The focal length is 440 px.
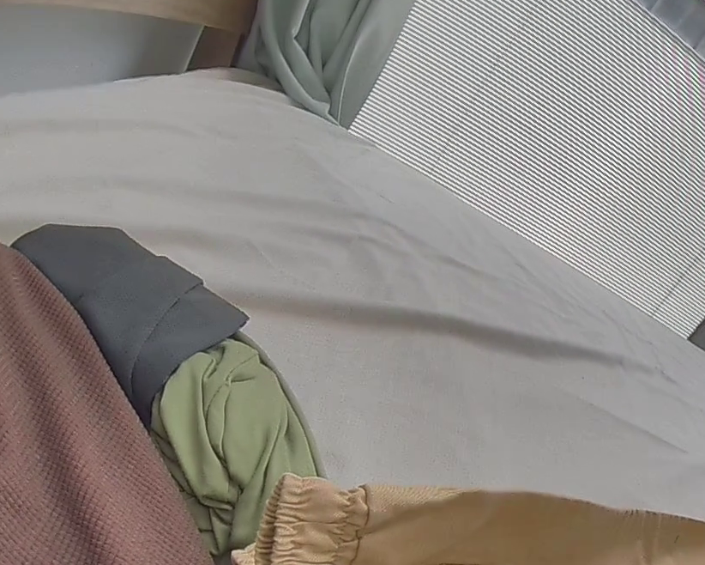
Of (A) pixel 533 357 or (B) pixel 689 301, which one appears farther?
(B) pixel 689 301

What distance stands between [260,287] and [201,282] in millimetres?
84

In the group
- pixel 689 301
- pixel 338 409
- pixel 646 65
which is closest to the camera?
pixel 338 409

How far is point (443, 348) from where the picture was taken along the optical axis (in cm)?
43.1

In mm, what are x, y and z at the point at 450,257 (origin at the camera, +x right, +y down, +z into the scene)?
(144, -40, 666)

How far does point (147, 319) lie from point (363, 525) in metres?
0.160

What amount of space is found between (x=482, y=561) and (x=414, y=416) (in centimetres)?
15.1

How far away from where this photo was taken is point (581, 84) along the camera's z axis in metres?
0.995

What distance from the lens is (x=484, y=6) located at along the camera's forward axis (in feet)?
3.244

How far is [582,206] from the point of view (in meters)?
1.112

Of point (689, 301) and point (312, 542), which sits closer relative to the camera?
point (312, 542)

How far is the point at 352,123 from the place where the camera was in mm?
1163

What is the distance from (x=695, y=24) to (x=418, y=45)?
725 millimetres

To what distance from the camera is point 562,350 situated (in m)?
0.542

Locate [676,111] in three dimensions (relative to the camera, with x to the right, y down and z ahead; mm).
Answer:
(812, -504, 948)

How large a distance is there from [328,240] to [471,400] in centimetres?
24.8

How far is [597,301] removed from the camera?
885 mm

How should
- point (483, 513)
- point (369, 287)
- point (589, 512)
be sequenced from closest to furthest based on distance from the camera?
point (483, 513) → point (589, 512) → point (369, 287)

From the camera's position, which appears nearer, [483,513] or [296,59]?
[483,513]

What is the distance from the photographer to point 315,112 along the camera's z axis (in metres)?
1.050

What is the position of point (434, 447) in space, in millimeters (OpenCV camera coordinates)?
(55, 121, 312)

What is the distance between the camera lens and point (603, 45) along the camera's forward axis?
3.095ft

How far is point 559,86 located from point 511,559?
44.40 inches
